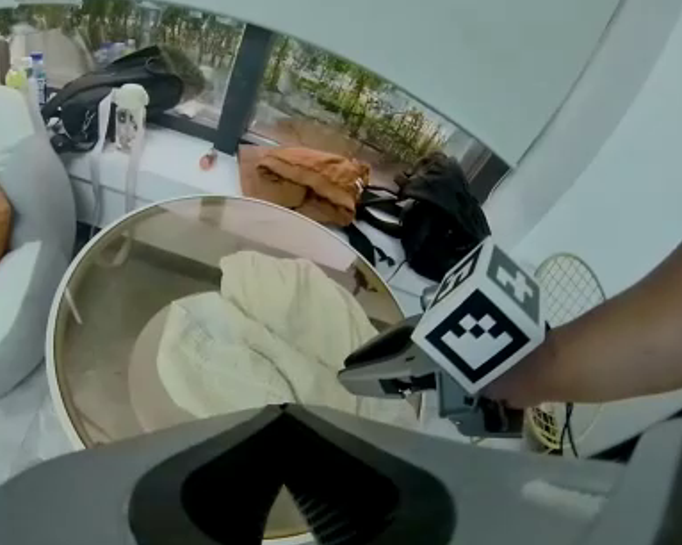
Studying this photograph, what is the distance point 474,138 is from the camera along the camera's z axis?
786 millimetres

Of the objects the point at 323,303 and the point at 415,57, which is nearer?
the point at 323,303

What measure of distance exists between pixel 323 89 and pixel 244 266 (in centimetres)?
86.7

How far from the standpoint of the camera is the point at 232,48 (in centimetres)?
73.8

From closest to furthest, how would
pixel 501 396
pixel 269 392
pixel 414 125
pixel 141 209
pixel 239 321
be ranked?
pixel 501 396, pixel 269 392, pixel 239 321, pixel 141 209, pixel 414 125

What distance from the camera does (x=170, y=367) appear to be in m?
0.259

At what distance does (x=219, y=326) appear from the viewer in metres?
0.318

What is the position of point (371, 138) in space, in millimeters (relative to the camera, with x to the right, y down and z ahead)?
(140, -558, 1069)

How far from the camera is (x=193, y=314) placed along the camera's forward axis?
31.7 cm

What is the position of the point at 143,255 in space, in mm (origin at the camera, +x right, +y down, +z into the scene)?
(-334, -30, 380)

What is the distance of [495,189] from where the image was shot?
3.137 feet

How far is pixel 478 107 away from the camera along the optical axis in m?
0.715

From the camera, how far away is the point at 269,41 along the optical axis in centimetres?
58.6

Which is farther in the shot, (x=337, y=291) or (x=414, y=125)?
(x=414, y=125)

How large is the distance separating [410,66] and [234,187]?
589 mm

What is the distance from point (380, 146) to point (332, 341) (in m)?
0.969

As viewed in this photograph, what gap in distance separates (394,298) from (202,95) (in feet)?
3.272
